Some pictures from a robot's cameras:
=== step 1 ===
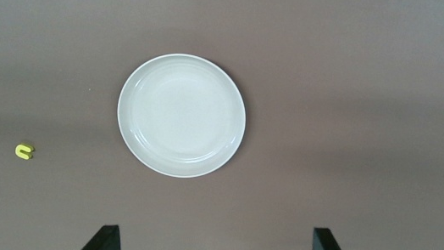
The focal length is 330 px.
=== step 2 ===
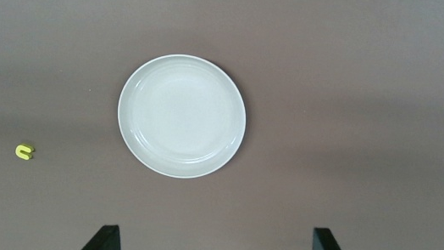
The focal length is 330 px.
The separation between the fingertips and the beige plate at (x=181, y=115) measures 37.8 centimeters.
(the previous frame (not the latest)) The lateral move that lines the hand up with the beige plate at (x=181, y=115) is 8.1 centimeters to the left.
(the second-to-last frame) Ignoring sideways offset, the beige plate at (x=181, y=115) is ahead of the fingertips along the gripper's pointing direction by 36.9 centimeters.
